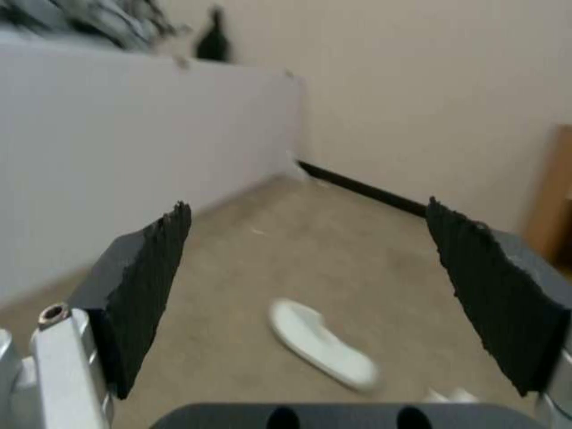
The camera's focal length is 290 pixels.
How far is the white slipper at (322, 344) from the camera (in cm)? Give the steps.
Physical span ≈ 8.6 cm
Edges: (309, 363), (332, 333)
Span in pixels = √((332 - 309)² + (363 - 333)²) = 38 px
Depth = focal length · physical span / span in pixels = 290 · 8.6 / 38 = 65.6 cm
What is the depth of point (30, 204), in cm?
59.3
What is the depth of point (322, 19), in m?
1.445
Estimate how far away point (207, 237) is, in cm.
96.5
